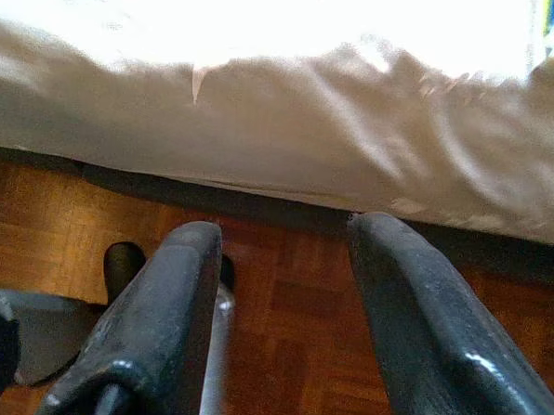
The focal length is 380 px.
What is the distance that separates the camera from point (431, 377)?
0.197ft

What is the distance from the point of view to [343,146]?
0.285 meters

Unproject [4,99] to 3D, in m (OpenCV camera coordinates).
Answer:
(-0.203, -0.080, 0.272)

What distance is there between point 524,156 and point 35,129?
15.27 inches

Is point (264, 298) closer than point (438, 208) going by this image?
No

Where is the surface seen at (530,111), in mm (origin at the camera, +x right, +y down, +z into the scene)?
(178, -67, 264)

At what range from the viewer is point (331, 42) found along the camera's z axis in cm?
25.2

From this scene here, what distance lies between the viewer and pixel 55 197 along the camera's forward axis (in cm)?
67.7

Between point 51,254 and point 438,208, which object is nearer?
point 438,208

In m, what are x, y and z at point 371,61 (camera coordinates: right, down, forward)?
(0.063, -0.098, 0.252)

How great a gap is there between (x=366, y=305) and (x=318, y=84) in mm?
197

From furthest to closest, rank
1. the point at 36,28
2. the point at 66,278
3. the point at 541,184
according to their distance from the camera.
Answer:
the point at 66,278 > the point at 541,184 > the point at 36,28

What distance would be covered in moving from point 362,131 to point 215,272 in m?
0.216

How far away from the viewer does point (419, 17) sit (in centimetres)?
25.5

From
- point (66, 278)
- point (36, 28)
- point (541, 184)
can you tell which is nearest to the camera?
point (36, 28)

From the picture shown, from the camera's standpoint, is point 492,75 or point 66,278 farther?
point 66,278

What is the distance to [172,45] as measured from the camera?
0.822ft

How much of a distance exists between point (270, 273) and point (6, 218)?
0.494 metres

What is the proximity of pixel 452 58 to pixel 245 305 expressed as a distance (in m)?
0.545

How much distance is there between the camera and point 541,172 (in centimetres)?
28.7

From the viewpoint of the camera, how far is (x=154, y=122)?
280 millimetres

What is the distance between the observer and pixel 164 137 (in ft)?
0.971

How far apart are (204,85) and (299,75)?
0.066m
